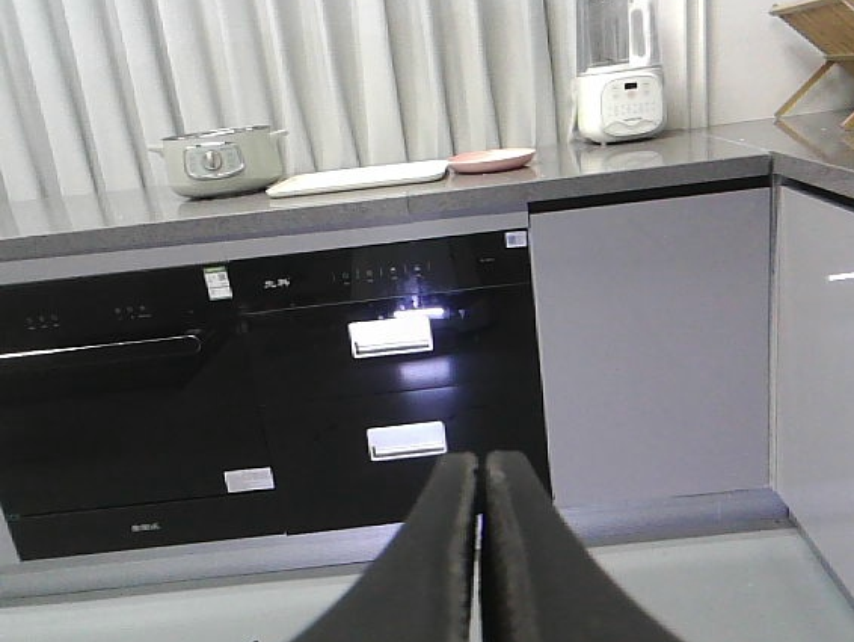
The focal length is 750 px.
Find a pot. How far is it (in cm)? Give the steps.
Pixel: (222, 162)
Edge pixels: (166, 170), (280, 153)
Size in the image = √((280 − 166)² + (170 − 153)²) = 115 px
Real size ≈ 24.2 cm
Distance = focal length × real size ÷ size in the image = 750 × 24.2 ÷ 115 = 157.8 cm
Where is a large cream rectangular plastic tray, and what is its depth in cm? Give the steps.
Pixel: (370, 177)
Edge pixels: (268, 188), (445, 168)
Size in the image = √((445 − 268)² + (188 − 168)²) = 178 px
Real size ≈ 38.4 cm
Distance = focal length × real size ÷ size in the image = 750 × 38.4 ÷ 178 = 161.8 cm
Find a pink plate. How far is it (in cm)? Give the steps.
Pixel: (501, 159)
Edge pixels: (450, 165), (531, 156)
Size in the image = √((531 − 450)² + (165 − 156)²) = 81 px
Real size ≈ 17.5 cm
Distance = focal length × real size ÷ size in the image = 750 × 17.5 ÷ 81 = 162.0 cm
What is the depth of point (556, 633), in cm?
7.0
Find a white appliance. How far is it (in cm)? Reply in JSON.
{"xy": [622, 106], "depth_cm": 177.4}
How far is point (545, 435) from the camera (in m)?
1.596
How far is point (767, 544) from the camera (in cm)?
162.5
